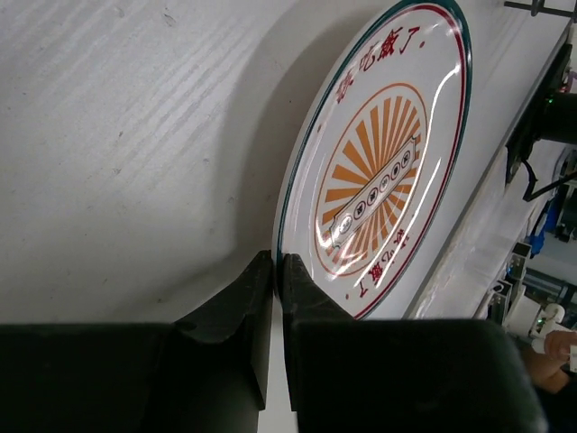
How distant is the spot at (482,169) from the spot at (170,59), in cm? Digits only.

38.0

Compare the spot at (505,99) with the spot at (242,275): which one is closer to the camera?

spot at (242,275)

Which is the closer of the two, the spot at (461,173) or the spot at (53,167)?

spot at (53,167)

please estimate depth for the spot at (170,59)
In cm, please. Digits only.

9.6

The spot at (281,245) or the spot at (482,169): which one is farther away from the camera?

spot at (482,169)

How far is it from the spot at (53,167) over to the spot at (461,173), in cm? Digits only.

33.0

